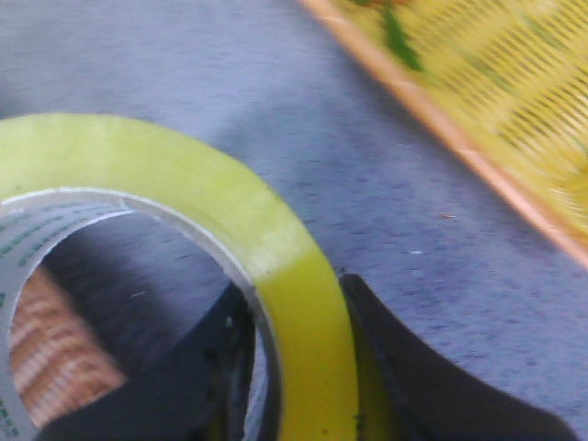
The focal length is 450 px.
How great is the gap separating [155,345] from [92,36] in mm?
213

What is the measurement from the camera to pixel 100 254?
0.921ft

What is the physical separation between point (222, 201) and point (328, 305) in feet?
0.097

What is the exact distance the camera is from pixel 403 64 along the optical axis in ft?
0.721

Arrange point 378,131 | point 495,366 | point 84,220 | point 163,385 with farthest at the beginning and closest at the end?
point 378,131
point 495,366
point 84,220
point 163,385

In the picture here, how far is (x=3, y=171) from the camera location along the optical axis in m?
0.088

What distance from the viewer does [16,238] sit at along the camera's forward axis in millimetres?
107

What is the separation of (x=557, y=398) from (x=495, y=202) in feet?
0.349

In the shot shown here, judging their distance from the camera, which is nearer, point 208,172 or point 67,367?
point 208,172

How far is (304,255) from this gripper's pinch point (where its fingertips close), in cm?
3.4

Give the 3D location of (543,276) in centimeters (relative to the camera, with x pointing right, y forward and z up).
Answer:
(13.6, 25.1, -4.1)

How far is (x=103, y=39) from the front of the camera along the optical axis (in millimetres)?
315

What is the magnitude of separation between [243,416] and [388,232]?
210 mm

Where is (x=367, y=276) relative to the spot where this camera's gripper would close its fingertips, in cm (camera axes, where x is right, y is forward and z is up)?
(4.3, 14.4, -1.0)

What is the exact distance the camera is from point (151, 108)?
300 mm

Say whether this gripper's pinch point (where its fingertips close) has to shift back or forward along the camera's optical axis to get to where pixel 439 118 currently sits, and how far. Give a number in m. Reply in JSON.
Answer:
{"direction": "forward", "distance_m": 0.094}

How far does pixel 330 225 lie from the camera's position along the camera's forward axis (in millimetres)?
269

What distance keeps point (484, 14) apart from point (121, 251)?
26.5cm

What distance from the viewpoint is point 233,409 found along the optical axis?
0.057m

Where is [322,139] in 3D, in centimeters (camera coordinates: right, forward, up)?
(1.8, 28.1, 3.9)

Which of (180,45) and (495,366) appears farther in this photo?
(180,45)

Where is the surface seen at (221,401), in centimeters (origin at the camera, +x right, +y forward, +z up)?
(-1.0, 6.1, -2.7)

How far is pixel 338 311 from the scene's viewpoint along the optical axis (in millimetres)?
92

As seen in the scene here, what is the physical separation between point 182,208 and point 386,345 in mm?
45

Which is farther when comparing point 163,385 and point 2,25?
point 2,25

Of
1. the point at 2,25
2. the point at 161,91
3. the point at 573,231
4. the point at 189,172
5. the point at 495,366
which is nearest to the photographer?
the point at 189,172

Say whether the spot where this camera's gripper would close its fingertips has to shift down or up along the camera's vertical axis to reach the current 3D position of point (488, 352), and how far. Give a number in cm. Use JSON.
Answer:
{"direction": "down", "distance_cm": 4.8}
